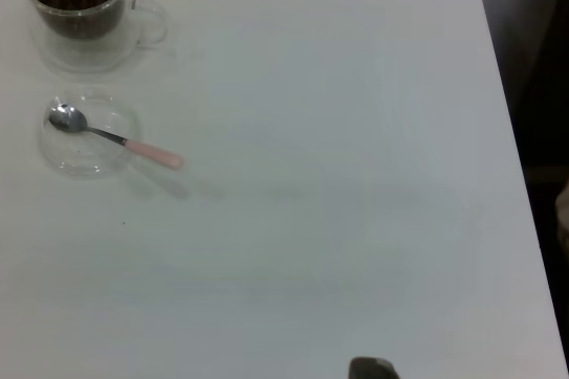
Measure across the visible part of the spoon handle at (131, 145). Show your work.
Real span ≈ 9.2 cm
Edge pixels: (87, 130), (182, 164)
Span in pixels = √((182 - 87)² + (164 - 130)²) = 101 px
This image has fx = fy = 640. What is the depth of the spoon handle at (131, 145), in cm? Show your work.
Depth = focal length × real span / span in pixels = 640 × 9.2 / 101 = 58.3 cm
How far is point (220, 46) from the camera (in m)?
0.61
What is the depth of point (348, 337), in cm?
48.4
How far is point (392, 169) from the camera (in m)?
0.56
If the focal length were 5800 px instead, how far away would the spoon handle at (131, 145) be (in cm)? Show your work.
Depth = focal length × real span / span in pixels = 5800 × 9.2 / 101 = 528.3 cm
